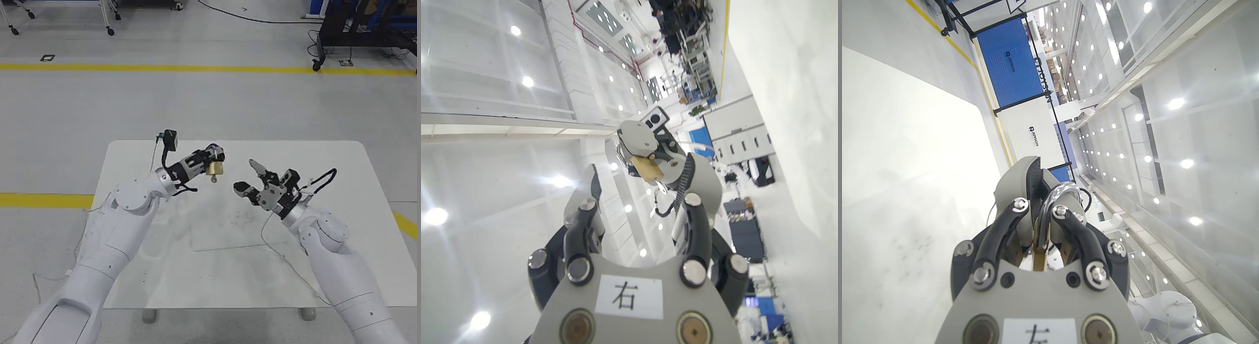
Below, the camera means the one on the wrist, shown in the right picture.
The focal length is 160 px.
> The surface at (1007, 36) and the surface at (1136, 86): which of them is farther from the lens?
surface at (1136, 86)
> From the camera, how far is the surface at (1085, 6) (m)? No need to be exact.
6.7
> Camera-to-surface at (1162, 164) range (m)? No need to be exact.
6.6
> Estimate the distance between the camera and the surface at (1132, 102). Measure in m. No need to be exact.
7.0
> What depth would a depth sensor at the camera report for the surface at (1172, 170) (m)? No need to be exact.
6.2
